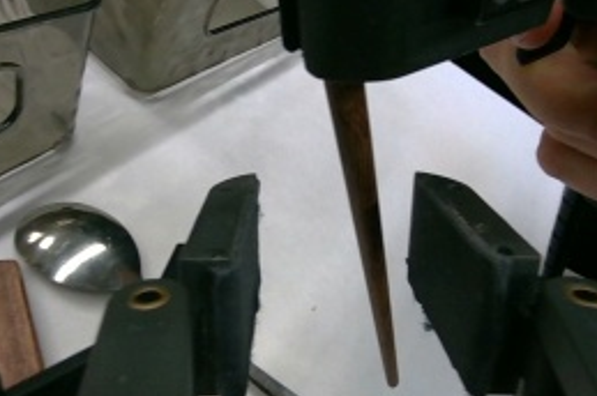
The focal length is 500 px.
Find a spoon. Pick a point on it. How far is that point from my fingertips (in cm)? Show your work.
Where the fingertips would meet: at (337, 212), depth ≈ 11.4 cm
Spoon: at (77, 247), depth ≈ 19.7 cm
Ahead = object depth - fingertip depth = 19.7 - 11.4 = 8.3 cm
Right of the fingertips ≈ -9.6 cm
Down from the fingertips ≈ 1.9 cm
Straight-line distance = sqrt(ahead^2 + right^2 + down^2) = sqrt(8.3^2 + (-9.6)^2 + 1.9^2) = 12.8 cm
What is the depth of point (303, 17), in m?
0.066
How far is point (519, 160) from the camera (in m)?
0.386
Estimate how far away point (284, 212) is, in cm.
25.7
